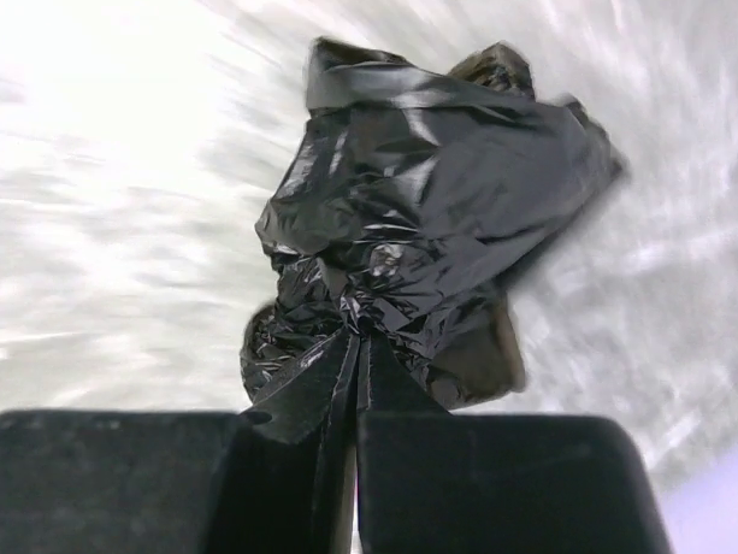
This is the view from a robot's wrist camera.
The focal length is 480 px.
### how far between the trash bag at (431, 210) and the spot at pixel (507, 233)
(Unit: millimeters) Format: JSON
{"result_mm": 31}

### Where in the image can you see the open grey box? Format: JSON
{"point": null}

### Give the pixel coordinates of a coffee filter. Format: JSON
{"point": null}

